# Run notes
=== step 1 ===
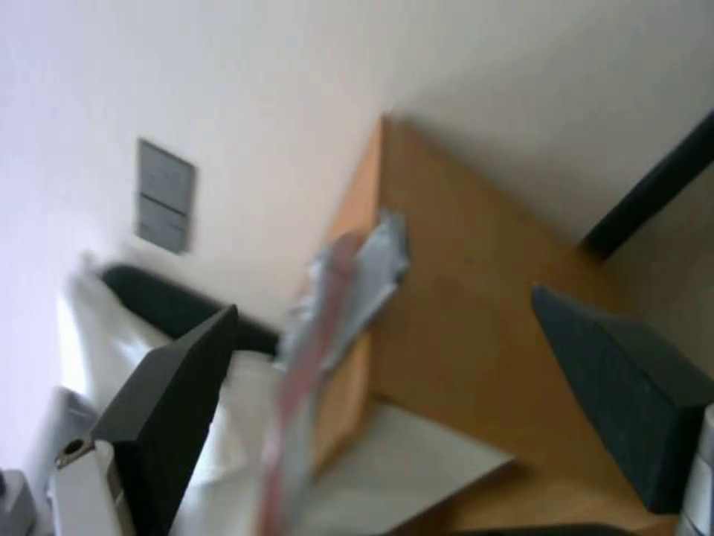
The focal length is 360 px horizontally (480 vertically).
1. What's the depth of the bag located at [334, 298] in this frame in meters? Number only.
0.32
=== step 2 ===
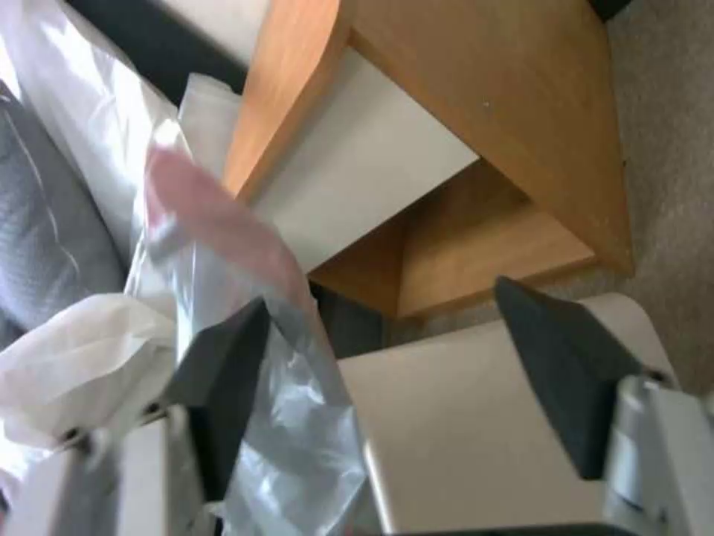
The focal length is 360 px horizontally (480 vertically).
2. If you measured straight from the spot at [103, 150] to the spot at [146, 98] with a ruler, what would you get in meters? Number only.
0.10
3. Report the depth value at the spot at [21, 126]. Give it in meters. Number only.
0.56
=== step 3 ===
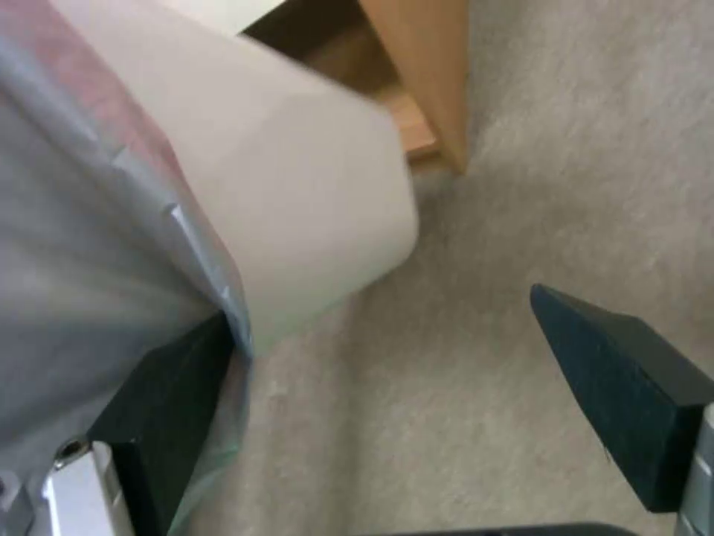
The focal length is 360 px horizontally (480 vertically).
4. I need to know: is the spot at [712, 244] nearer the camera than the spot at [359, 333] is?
Yes
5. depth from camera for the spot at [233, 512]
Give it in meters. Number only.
0.56
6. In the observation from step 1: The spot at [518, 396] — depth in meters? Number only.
0.36
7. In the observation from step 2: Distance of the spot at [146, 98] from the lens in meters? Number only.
0.62
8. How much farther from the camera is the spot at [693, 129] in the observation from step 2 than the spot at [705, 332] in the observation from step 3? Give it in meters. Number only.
0.11
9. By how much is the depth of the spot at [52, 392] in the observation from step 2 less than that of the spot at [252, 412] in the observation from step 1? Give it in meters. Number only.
0.33
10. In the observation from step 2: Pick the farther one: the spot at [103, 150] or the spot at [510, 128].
spot at [103, 150]
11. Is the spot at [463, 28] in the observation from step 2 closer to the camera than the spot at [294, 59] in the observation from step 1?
Yes
